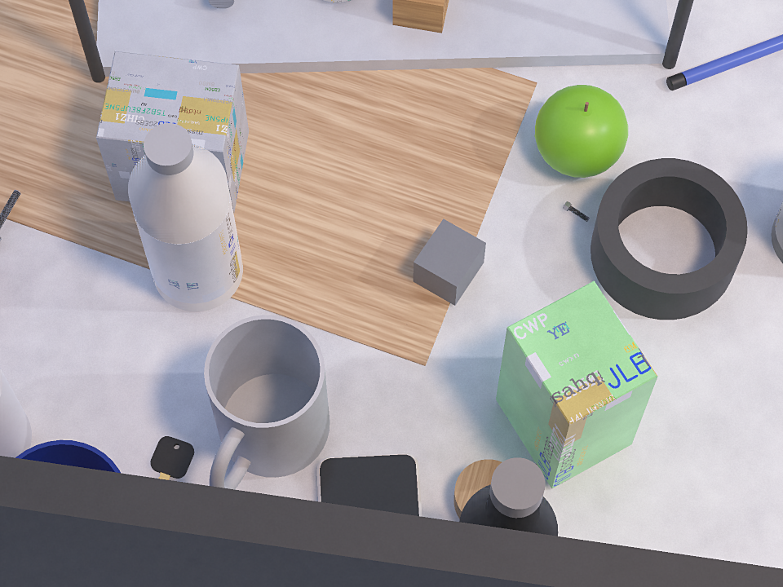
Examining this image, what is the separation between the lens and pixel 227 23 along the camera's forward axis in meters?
1.378

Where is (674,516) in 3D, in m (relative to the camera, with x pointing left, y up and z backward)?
(-0.193, -0.152, -1.243)

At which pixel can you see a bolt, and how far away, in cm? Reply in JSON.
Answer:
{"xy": [575, 211], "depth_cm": 132.9}

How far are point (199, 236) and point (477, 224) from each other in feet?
0.764

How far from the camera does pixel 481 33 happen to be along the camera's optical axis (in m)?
1.374

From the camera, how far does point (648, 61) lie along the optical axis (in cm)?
137.8

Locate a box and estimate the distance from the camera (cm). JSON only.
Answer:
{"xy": [174, 100], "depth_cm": 125.6}

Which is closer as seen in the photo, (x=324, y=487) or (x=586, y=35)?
(x=324, y=487)

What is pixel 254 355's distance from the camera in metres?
1.241

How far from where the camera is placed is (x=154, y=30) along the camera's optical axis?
1.375 metres

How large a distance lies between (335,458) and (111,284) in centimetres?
21.1

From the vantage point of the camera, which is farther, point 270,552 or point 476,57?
point 476,57

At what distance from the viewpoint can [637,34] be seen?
1.374 metres

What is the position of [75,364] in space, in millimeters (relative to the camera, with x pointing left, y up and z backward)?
(223, -50, -1287)

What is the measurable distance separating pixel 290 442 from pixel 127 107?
10.27 inches

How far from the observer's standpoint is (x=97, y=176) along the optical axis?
4.407 feet

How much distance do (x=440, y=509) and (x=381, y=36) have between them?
0.368 meters

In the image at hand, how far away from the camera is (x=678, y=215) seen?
1333 mm

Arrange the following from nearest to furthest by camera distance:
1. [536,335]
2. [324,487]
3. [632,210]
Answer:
[536,335] → [324,487] → [632,210]
